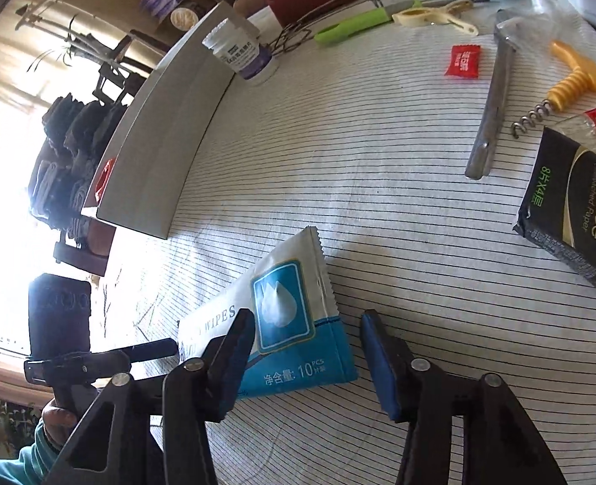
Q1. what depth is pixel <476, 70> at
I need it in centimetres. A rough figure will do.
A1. It's roughly 11 cm from the lens.

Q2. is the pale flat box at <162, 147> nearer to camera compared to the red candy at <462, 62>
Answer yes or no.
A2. No.

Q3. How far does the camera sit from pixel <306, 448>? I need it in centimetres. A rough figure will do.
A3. About 12 cm from the camera.

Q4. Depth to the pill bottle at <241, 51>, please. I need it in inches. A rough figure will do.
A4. The camera is 9 in from the pill bottle at <241, 51>.

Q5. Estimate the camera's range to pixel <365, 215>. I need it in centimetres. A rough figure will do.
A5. It's about 14 cm away.

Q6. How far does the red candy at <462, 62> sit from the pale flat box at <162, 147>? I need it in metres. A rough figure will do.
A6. roughly 0.32 m

